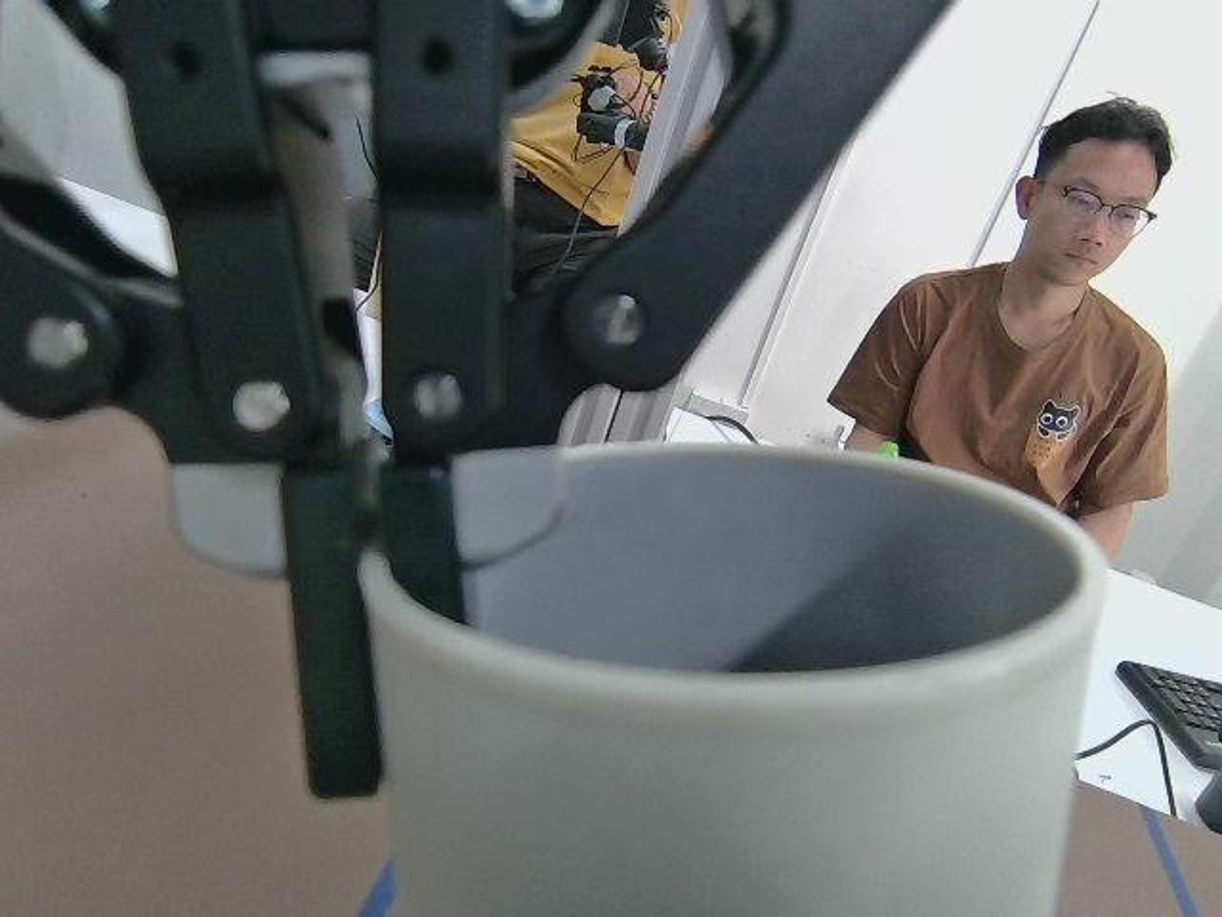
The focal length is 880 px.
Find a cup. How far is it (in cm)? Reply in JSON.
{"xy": [774, 682], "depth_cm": 7.1}
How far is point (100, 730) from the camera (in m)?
0.385
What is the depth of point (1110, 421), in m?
1.465
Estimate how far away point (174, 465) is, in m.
0.103
